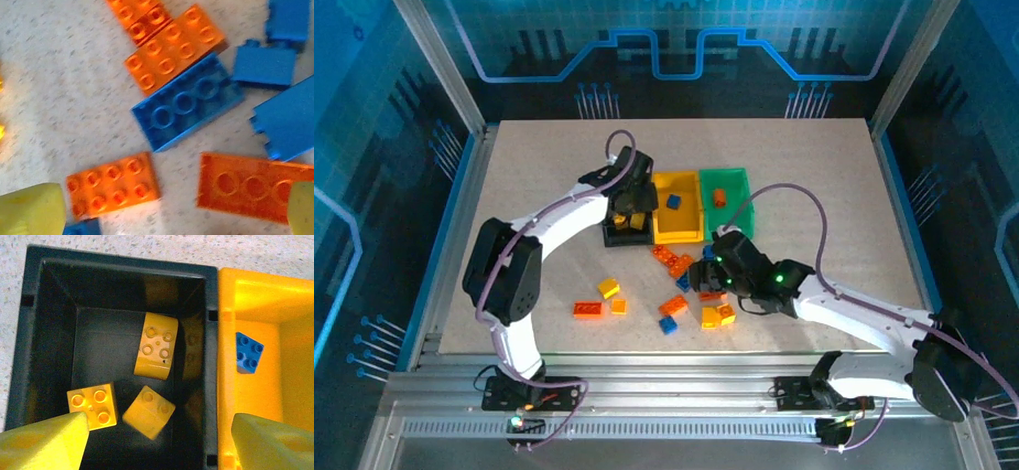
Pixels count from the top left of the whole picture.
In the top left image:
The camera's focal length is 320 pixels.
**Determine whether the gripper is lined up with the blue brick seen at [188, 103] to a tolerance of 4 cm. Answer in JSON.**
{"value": true}

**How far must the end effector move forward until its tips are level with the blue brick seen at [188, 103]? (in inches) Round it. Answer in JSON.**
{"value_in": 4}

